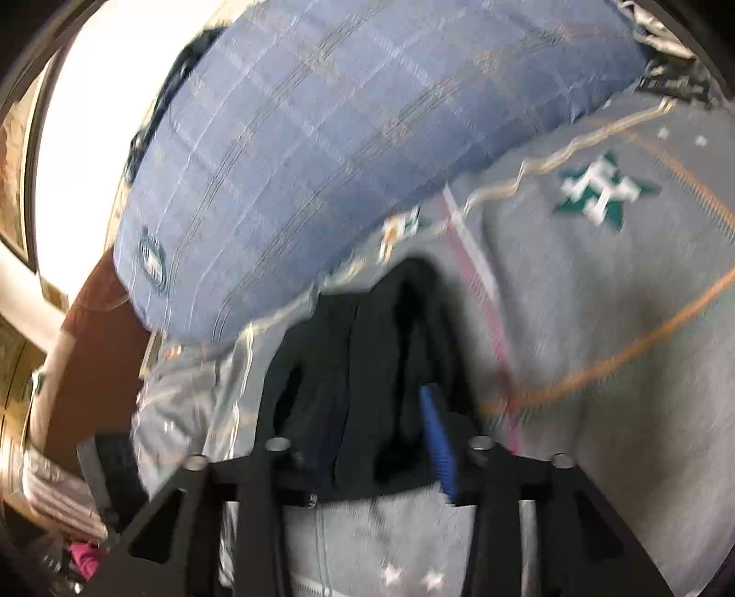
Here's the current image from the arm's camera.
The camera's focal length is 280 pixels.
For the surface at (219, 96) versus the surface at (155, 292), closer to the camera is the surface at (219, 96).
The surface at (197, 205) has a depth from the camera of 15.9 inches.
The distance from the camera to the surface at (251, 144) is 13.2 inches.
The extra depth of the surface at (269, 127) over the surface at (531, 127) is 2.3 inches.
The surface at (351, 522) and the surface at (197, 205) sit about 20.5 inches from each other.
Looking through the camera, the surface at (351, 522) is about 7.0 inches away.
